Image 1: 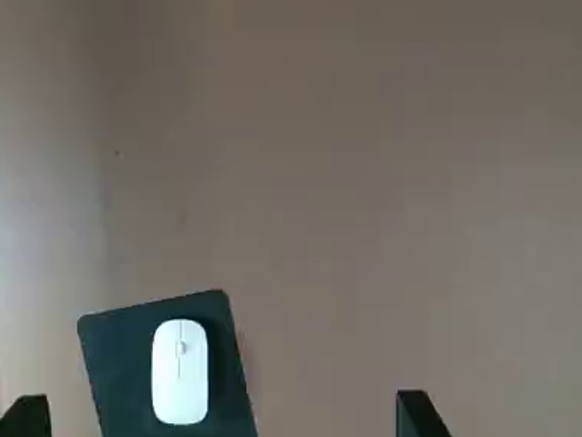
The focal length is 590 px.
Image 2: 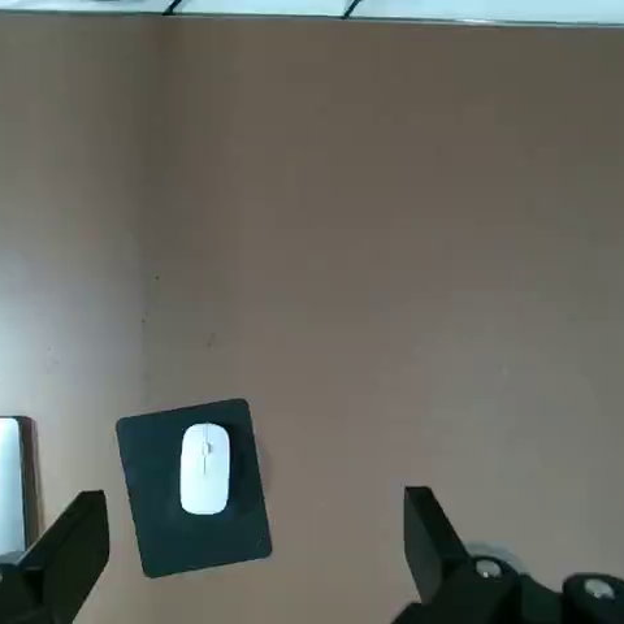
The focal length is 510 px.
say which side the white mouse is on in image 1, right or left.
left
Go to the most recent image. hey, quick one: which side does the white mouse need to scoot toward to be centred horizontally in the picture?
right
